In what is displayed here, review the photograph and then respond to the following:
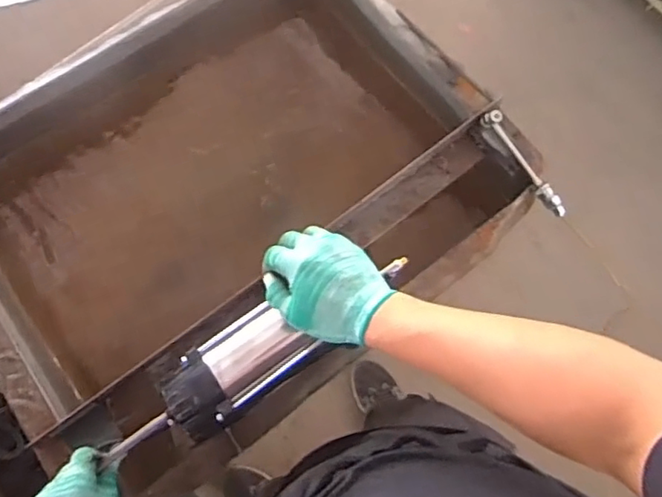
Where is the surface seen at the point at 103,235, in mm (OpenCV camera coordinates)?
(-363, -23, 876)

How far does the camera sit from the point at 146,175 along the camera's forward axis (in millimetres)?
897

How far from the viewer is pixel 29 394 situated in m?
0.683

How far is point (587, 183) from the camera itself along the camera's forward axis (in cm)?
170.9

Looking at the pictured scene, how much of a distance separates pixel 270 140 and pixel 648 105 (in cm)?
132.2

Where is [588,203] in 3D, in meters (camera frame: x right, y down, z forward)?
(0.758, -0.138, 1.712)

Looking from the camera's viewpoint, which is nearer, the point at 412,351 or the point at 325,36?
the point at 412,351

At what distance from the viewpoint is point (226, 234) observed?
933 mm

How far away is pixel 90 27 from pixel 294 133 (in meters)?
0.961

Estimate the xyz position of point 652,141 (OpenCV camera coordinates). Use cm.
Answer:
(94.9, -32.2, 171.0)

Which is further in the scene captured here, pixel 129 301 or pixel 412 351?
pixel 129 301

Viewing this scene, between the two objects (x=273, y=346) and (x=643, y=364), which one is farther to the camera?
(x=273, y=346)

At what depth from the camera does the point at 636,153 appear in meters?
1.716

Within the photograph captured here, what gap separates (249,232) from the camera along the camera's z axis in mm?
942

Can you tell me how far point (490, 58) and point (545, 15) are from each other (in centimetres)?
19.9

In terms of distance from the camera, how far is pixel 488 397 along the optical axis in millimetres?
476

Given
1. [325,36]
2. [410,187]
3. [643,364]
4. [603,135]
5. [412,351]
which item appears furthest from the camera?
[603,135]

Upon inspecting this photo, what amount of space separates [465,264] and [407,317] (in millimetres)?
299

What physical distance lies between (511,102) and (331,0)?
1.047m

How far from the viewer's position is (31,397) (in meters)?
0.684

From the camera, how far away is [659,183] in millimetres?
1693

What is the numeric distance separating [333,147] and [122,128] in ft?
1.146

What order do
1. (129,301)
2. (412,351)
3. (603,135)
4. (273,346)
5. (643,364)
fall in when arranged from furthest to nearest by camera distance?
(603,135) → (129,301) → (273,346) → (412,351) → (643,364)
